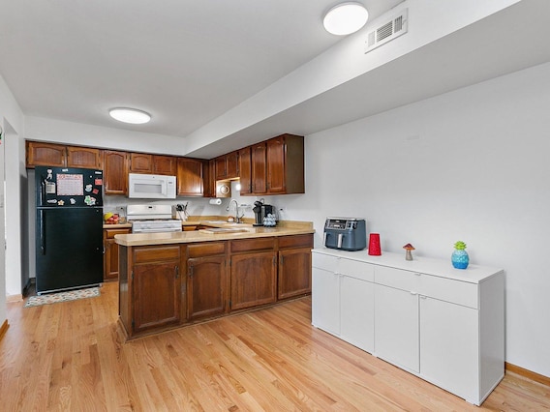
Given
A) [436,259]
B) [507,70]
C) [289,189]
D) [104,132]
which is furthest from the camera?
[104,132]

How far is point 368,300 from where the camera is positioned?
7.70 feet

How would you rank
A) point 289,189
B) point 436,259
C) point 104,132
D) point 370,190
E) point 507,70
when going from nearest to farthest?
point 507,70
point 436,259
point 370,190
point 289,189
point 104,132

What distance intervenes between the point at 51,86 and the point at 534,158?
170 inches

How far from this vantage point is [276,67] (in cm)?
257

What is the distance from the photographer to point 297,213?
4005 millimetres

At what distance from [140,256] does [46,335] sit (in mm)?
1180

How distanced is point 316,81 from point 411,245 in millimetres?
1609

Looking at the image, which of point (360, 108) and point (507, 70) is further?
point (360, 108)

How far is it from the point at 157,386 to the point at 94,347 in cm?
89

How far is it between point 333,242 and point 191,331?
5.27ft

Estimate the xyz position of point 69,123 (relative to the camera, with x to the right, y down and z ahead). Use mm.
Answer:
(-3029, -1219, 4177)

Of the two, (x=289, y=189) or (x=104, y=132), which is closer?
(x=289, y=189)

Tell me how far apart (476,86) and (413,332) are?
1.91m

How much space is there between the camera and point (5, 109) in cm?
286

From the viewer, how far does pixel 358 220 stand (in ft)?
9.15

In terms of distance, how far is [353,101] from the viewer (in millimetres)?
2557

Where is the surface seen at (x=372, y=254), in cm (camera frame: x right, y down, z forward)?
(86, 43, 256)

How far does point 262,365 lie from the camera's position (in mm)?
2128

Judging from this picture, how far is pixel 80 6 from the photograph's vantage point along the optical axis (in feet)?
5.88

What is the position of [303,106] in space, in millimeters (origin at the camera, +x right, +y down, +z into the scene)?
(266, -929, 2685)

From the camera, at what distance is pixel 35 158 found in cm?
409

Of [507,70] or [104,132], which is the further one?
[104,132]
